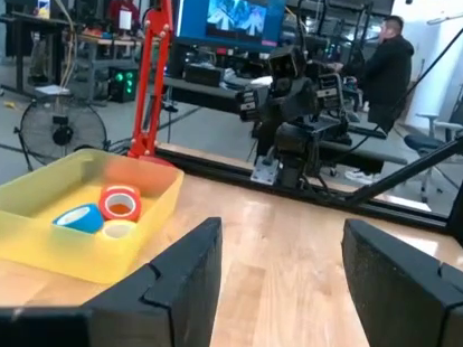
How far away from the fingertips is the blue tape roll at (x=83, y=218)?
41.6 cm
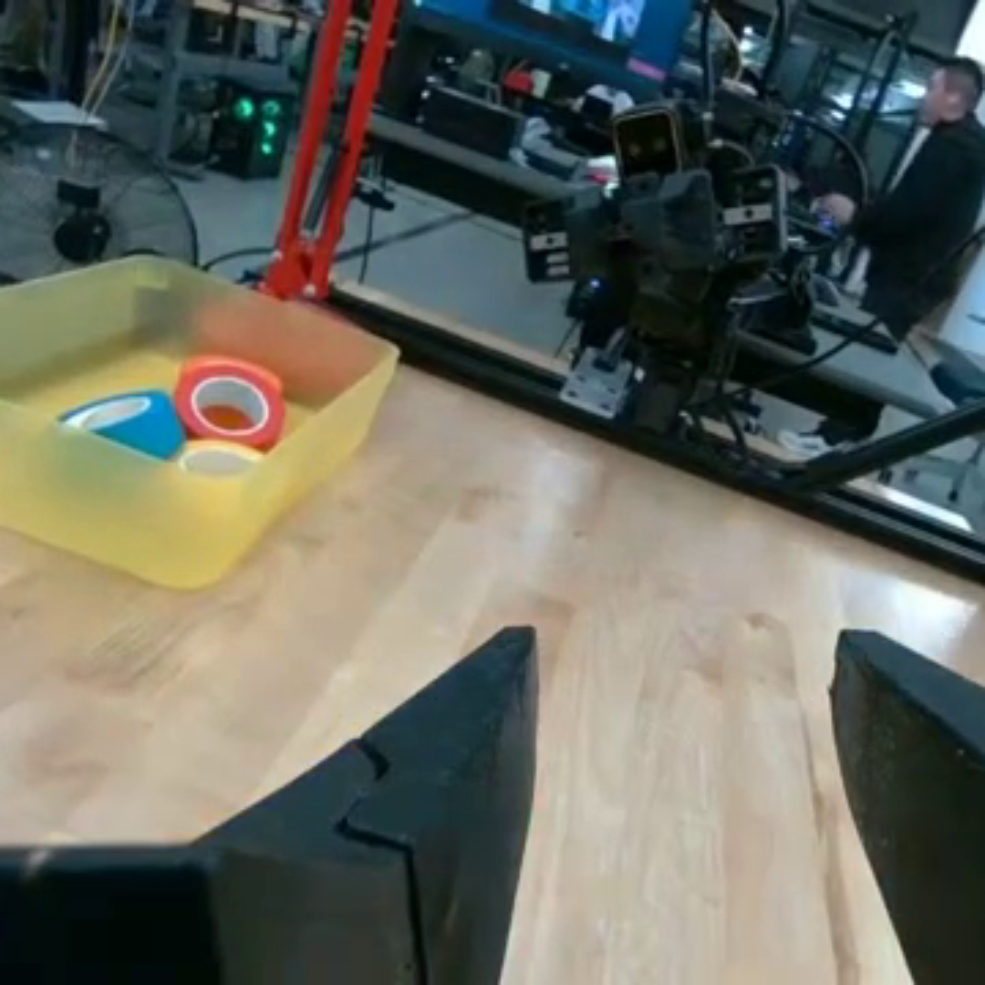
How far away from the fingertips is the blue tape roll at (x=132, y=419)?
41.5 cm
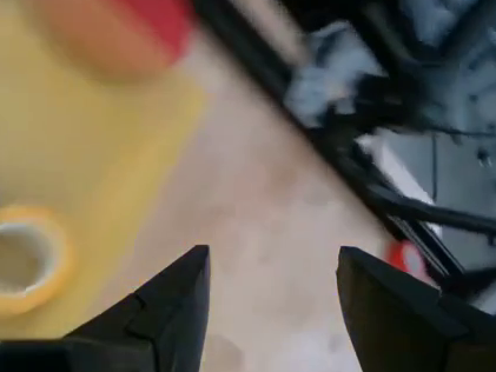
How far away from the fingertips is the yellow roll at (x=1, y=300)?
16.1 cm
